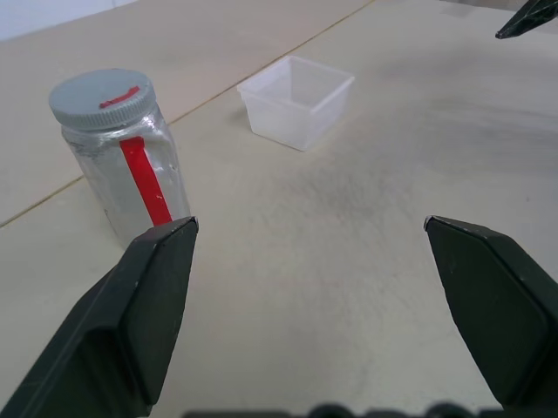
Operator: Who's closer to the camera, pixel (264, 187) or pixel (396, 130)?
Robot: Pixel (264, 187).
Operator: Who's closer to the camera, pixel (338, 164) or pixel (122, 168)?
Robot: Pixel (122, 168).
Operator: Who's closer to the camera, pixel (325, 370) or pixel (272, 111)?
Robot: Pixel (325, 370).
